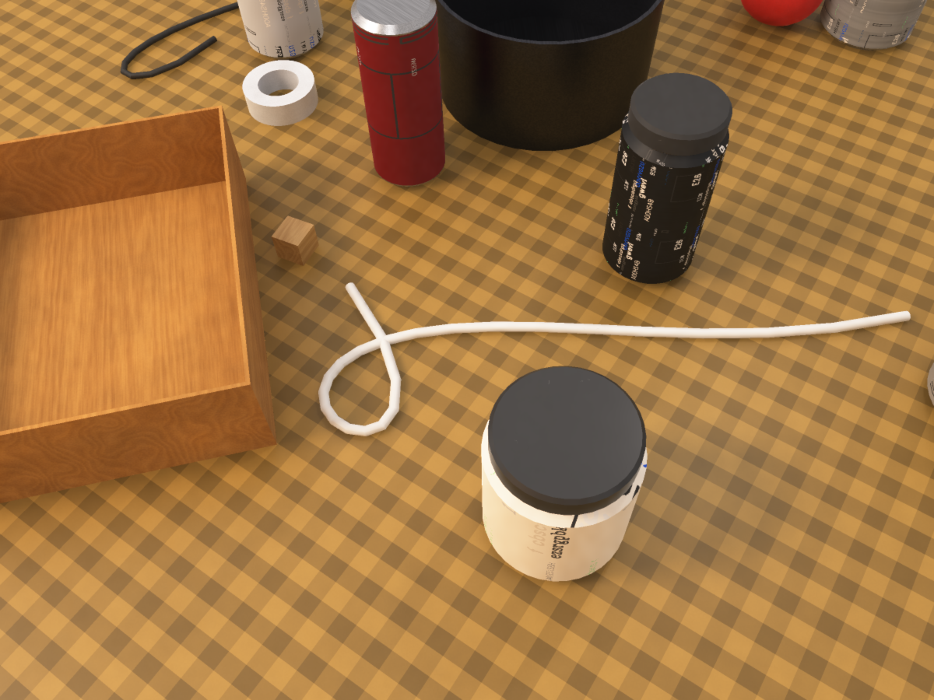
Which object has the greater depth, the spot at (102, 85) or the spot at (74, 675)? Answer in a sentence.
Looking at the spot at (102, 85) and the spot at (74, 675), the one further back is the spot at (102, 85).

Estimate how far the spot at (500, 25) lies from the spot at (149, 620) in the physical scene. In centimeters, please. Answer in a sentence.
Measured in 3D, the distance from the spot at (149, 620) to the spot at (500, 25) is 53.6 cm.

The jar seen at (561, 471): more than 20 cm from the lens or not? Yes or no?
yes

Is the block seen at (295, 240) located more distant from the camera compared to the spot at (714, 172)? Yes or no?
yes

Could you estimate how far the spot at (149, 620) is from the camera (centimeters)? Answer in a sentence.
The distance between the lens and the spot at (149, 620) is 44.0 cm.

